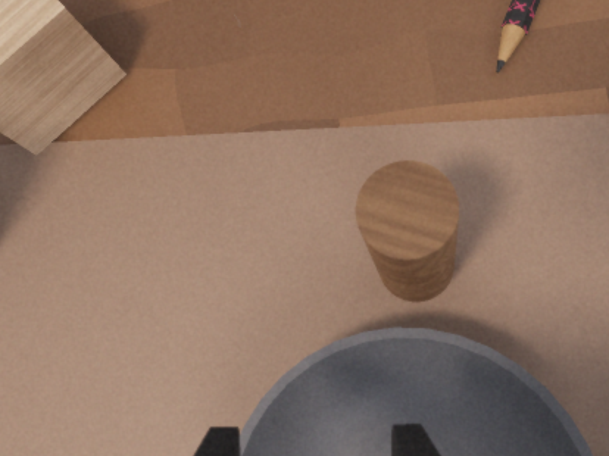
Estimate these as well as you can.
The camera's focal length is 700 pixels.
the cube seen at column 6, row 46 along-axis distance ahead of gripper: 10 centimetres
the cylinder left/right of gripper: right
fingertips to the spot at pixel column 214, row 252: 12 centimetres
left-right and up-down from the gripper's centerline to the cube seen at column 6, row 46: left: 10 centimetres, up: 9 centimetres
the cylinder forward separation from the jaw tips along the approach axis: 3 centimetres
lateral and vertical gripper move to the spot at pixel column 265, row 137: left: 2 centimetres, up: 6 centimetres
